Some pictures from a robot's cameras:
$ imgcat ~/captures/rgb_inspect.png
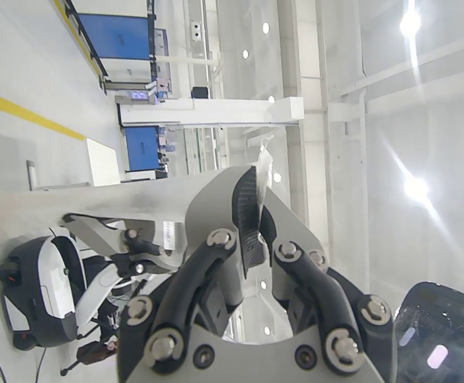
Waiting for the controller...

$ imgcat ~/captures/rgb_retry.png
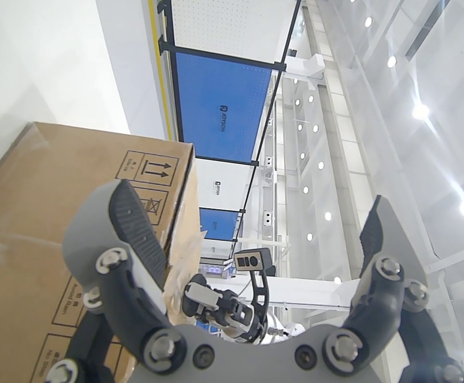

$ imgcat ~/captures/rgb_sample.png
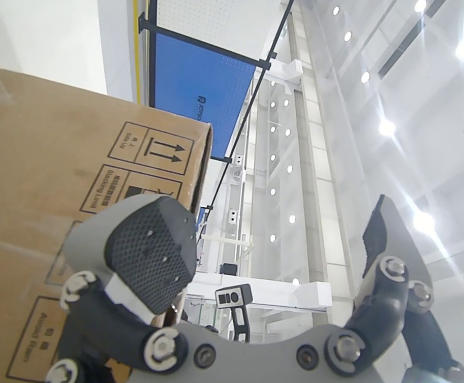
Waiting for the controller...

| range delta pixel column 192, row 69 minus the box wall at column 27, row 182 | 2.2 m |
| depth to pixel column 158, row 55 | 2.2 m |
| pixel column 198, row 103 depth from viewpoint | 2.6 m |
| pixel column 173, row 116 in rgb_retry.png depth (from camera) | 2.9 m |
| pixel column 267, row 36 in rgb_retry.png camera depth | 2.0 m |
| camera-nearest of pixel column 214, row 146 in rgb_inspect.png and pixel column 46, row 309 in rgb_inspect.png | pixel column 46, row 309 in rgb_inspect.png |
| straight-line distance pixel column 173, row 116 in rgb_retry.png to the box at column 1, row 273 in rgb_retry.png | 2.9 m |
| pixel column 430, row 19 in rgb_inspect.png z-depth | 3.3 m |
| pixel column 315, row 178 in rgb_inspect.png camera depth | 5.7 m |
